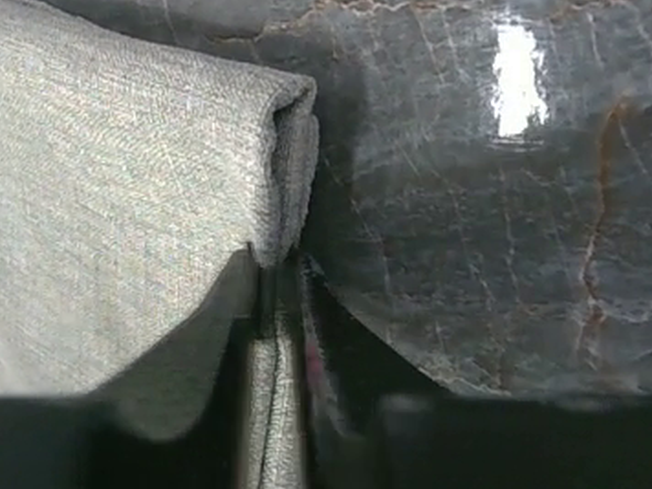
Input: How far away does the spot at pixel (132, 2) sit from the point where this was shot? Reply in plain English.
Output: The distance between the lens and the spot at pixel (132, 2) is 0.158m.
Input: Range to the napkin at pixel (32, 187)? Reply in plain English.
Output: In camera coordinates, the napkin at pixel (32, 187) has a depth of 0.196m.
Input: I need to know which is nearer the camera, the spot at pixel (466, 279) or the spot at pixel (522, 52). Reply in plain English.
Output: In this photo, of the spot at pixel (466, 279) and the spot at pixel (522, 52), the one closer to the camera is the spot at pixel (522, 52).
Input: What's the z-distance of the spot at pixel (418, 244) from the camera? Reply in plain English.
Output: From where the picture was taken, the spot at pixel (418, 244) is about 0.135m away.
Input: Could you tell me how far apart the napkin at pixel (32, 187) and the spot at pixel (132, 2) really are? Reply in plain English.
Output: The spot at pixel (132, 2) lies at a distance from the napkin at pixel (32, 187) of about 0.067m.
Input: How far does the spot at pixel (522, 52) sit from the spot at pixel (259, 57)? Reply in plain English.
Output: Between the spot at pixel (259, 57) and the spot at pixel (522, 52), the distance is 0.055m.
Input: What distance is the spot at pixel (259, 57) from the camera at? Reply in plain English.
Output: Relative to the camera, the spot at pixel (259, 57) sits at a depth of 0.142m.
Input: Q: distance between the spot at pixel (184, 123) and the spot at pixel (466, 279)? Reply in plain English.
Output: The distance from the spot at pixel (184, 123) to the spot at pixel (466, 279) is 0.064m.
